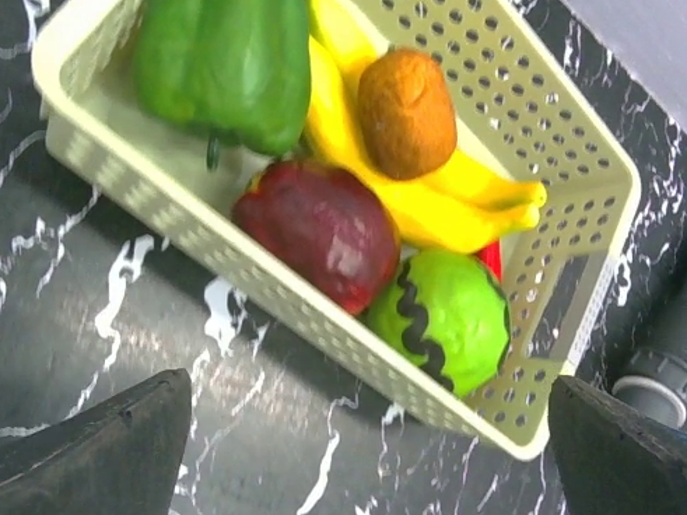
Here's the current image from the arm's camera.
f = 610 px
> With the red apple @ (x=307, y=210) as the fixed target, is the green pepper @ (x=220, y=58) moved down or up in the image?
Down.
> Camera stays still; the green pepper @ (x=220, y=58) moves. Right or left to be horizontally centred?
Right.
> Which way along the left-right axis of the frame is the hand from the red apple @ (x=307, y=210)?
Right.
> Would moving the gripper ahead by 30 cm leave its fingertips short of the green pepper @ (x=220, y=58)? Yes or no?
No.
